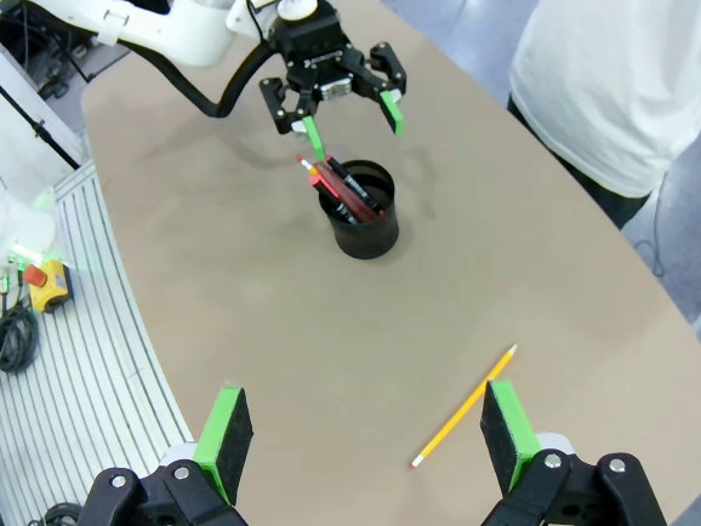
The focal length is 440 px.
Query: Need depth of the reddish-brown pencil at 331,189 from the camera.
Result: Depth: 47.2 centimeters.
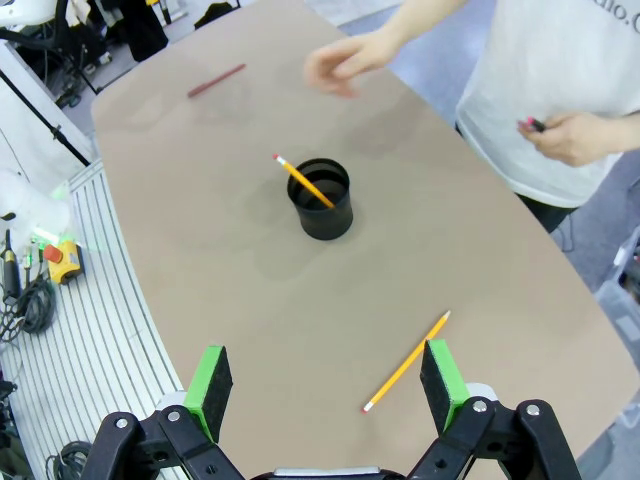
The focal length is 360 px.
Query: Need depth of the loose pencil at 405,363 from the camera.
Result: Depth: 46.2 centimeters.
